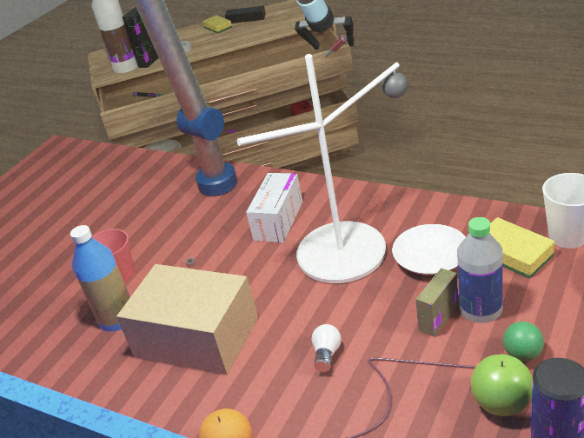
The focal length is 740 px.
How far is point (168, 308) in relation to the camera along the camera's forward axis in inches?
45.32

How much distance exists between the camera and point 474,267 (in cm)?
107.8

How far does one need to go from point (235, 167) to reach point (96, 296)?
50.4cm

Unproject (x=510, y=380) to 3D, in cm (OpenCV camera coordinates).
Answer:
(28.4, 20.9, 96.3)

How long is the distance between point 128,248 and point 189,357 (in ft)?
0.93

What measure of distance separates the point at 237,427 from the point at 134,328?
0.867 feet

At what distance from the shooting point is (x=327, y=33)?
2.66 meters

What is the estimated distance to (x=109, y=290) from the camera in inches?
48.08

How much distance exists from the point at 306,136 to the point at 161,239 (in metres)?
1.25

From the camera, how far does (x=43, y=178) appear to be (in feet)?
5.63

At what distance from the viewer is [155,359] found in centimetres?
119.4

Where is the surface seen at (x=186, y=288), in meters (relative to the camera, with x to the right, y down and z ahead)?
(-0.167, 0.111, 1.179)

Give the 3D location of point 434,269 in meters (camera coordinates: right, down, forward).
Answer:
(0.241, 0.086, 1.250)

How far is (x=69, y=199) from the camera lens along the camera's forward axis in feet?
5.34

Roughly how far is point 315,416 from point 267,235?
418 millimetres

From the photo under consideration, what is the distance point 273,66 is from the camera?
7.938 feet

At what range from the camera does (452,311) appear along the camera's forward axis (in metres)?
1.17
